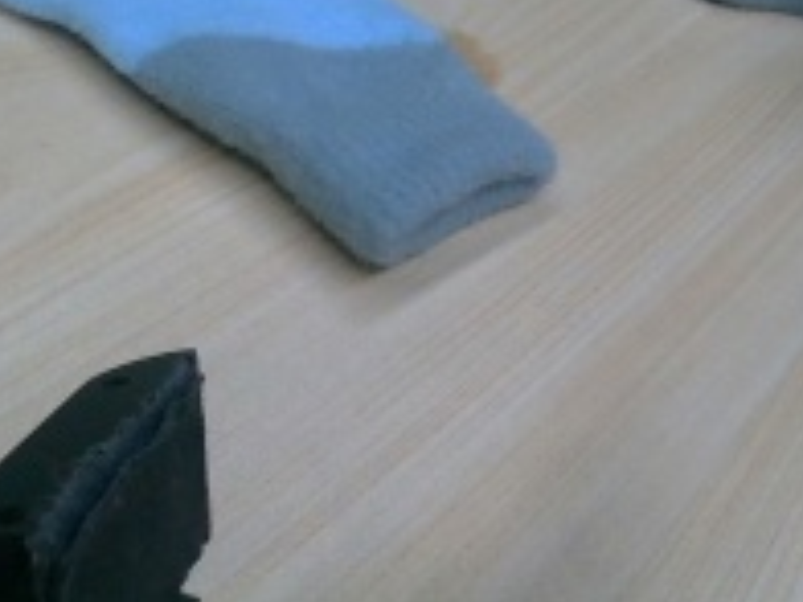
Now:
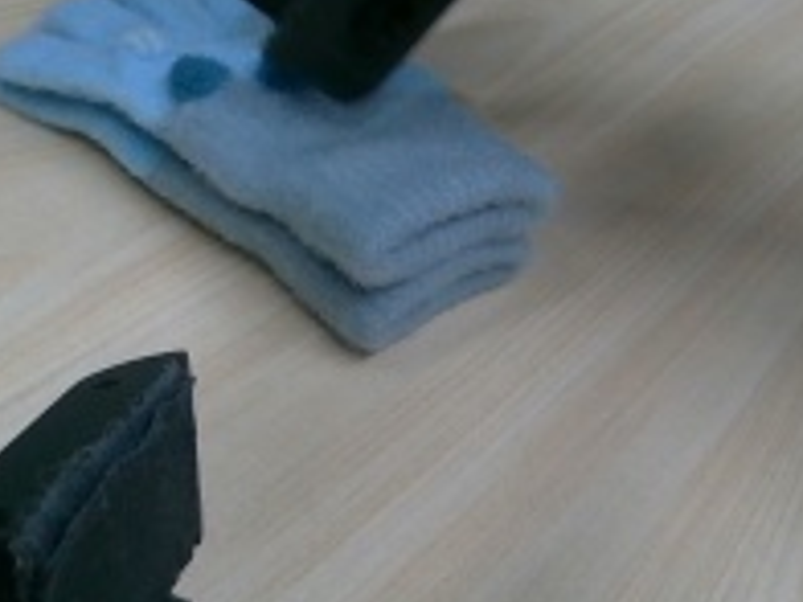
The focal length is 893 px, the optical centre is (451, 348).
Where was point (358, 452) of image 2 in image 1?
[372, 401]
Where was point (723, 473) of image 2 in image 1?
[773, 431]
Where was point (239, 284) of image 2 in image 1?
[241, 212]
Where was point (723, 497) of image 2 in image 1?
[773, 459]
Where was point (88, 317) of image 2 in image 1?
[70, 244]
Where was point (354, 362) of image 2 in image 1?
[368, 301]
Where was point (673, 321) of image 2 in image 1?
[719, 264]
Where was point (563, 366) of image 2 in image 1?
[598, 310]
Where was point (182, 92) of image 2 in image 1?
moved
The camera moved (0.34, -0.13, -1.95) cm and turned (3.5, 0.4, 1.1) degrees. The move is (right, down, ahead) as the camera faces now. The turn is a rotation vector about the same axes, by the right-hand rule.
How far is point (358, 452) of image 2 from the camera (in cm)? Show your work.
In image 1: (372, 401)
Lens distortion: small
Corrected for the turn = (372, 401) rotated by (-3.5, -0.4, -1.1) degrees = (367, 458)
Disparity in x = 367 - 358 = 9 px, too small to triangulate
Depth ≈ 17.4 cm
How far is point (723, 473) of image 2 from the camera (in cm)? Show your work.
In image 1: (773, 431)
Lens distortion: small
Corrected for the turn = (773, 431) rotated by (-3.5, -0.4, -1.1) degrees = (770, 480)
Disparity in x = 770 - 723 = 47 px
Pixels from centre = 770 - 451 = 319 px
Depth = (focal length · move right - pixels from centre · move ahead) / disparity = (893 · 0.34 - 319 · (-1.95)) / 47 = (303.62 - (-622.05)) / 47 = 925.67 / 47 = 19.7 cm
